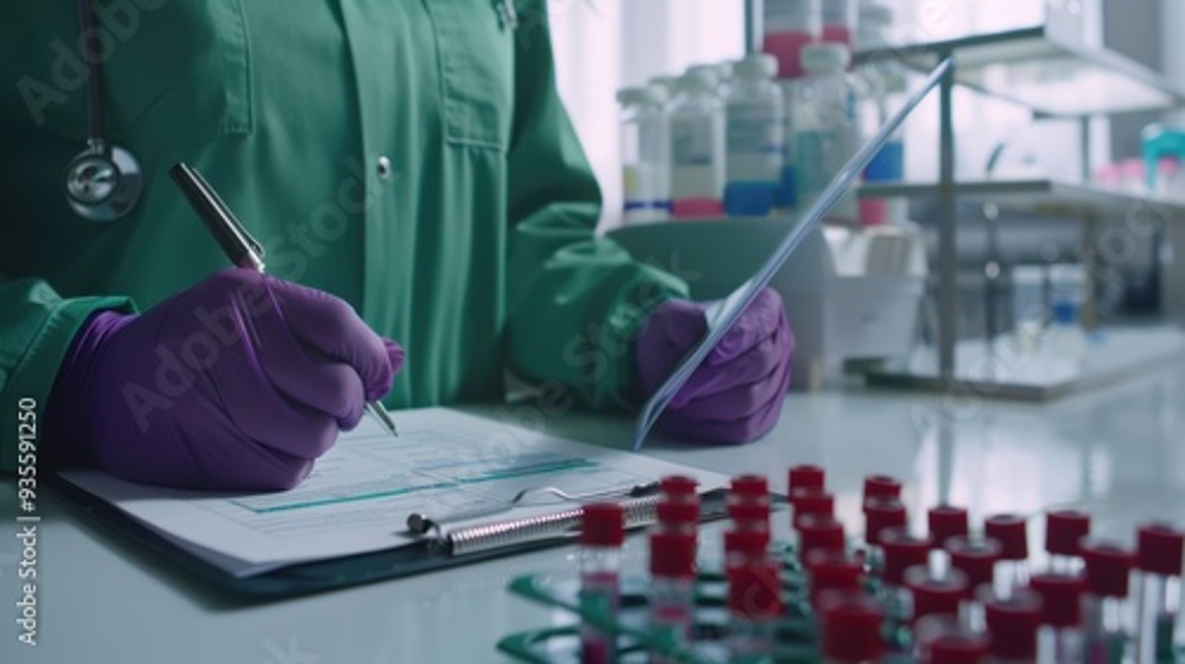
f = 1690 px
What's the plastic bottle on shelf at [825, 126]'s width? 0.051 m
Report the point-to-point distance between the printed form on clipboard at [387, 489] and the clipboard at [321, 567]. 0.100 m
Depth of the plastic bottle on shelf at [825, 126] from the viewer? 1.306 m
